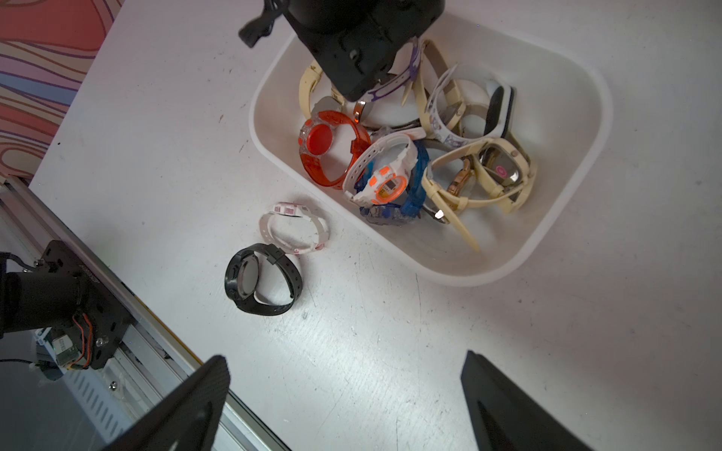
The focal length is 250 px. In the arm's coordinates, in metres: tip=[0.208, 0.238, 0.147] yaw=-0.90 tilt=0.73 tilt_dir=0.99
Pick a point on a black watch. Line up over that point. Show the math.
Black watch: at (244, 270)
Where the gripper would land: (395, 322)
Gap right in the picture: about -0.136 m
Gap up in the picture: about 0.041 m
Picture right, in the arm's axes = (cos(yaw), sin(yaw)) = (cos(-0.90), sin(-0.90)) = (0.622, -0.783)
Picture up, in the arm's axes = (-sin(yaw), cos(yaw)) = (0.783, 0.622)
Move = gap right * picture right + gap up * picture up = -0.136 * (0.622, -0.783) + 0.041 * (0.783, 0.622) = (-0.052, 0.132) m
Goal = tip + move = (0.208, 0.238) + (-0.052, 0.132) = (0.156, 0.370) m
Length of the move = sqrt((-0.052)^2 + 0.132^2) = 0.142 m
Lined up already (within 0.02 m)? 0.142 >= 0.02, so no
